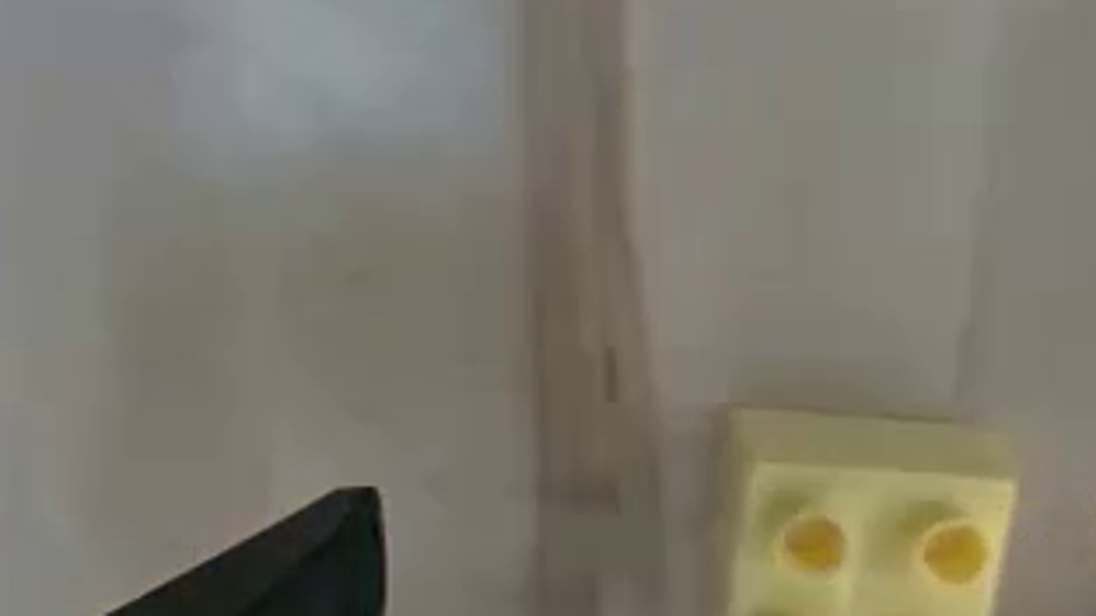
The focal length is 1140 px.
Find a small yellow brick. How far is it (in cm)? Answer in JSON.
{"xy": [870, 498], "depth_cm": 14.4}
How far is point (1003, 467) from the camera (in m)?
0.151
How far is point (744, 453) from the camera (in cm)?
14.7
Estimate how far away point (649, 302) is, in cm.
15.3
